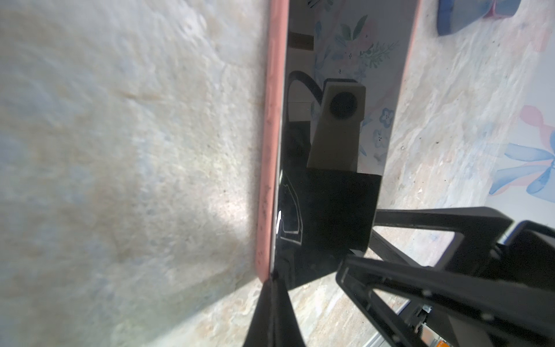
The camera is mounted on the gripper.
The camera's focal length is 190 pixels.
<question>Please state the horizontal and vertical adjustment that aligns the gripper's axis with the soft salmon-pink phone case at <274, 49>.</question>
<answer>Right by 0.2 cm, up by 9.5 cm</answer>
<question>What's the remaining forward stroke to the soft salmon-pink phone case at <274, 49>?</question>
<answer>Approximately 2.4 cm</answer>
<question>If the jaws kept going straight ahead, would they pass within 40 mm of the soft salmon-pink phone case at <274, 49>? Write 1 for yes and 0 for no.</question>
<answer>0</answer>
